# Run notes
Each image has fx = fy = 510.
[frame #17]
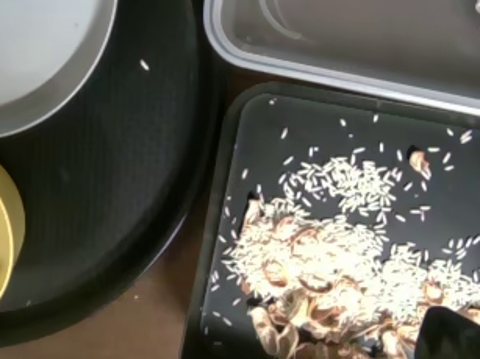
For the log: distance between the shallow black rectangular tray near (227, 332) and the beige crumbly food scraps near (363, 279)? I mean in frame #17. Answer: 9.1 centimeters
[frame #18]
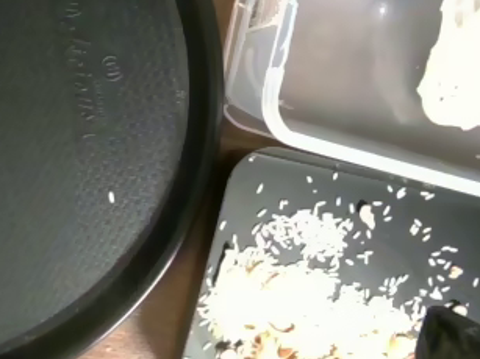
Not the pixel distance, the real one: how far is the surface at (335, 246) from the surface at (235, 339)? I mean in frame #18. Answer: 9.1 centimeters
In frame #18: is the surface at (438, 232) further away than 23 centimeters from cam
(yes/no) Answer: yes
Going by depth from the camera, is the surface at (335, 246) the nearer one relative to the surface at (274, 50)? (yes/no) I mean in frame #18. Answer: no
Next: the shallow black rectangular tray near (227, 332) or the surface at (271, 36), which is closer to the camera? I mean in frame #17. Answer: the surface at (271, 36)
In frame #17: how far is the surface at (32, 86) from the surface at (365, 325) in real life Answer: 25.0 centimeters
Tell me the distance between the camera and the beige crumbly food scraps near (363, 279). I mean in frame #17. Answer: 32.2 centimeters
